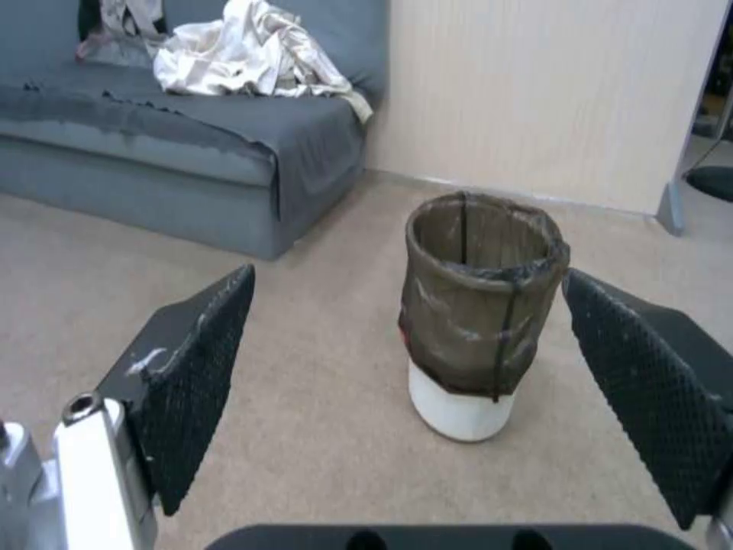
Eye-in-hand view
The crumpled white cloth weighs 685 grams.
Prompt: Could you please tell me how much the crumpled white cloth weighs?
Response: 685 grams

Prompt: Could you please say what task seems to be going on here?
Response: Gripping or moving a trash can

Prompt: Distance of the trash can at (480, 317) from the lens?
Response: Approximately 20.6 in

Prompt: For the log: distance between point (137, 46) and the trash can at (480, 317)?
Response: Approximately 68.7 in

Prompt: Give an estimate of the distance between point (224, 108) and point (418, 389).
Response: Approximately 31.6 in

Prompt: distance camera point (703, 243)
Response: Approximately 49.8 in

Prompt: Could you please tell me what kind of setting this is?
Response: It is an indoor room with a beige floor and a grey-blue sofa.

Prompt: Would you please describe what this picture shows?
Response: A gripper with two dark, textured fingers is open around a white trash can lined with a dark translucent bag, with a sofa and a pale panel behind it.

